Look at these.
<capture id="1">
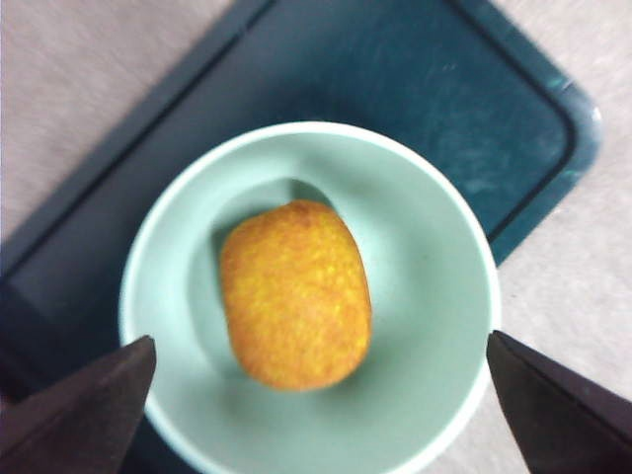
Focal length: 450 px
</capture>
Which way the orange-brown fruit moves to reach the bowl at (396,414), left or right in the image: right.
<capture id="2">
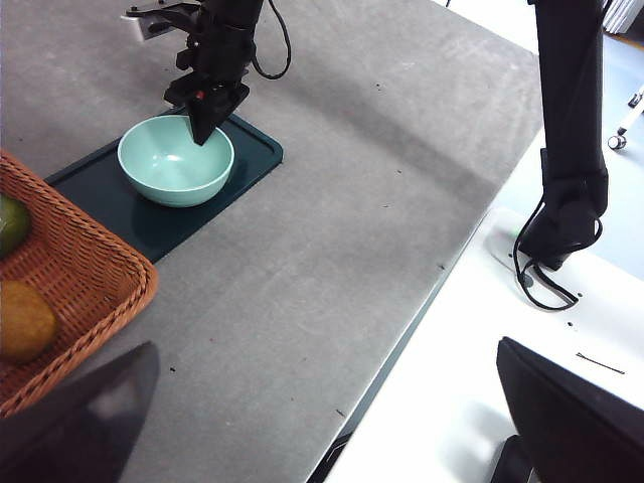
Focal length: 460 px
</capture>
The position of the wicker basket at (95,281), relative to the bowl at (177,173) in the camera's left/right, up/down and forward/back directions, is 0.040 meters left, 0.121 meters down and 0.116 meters back.
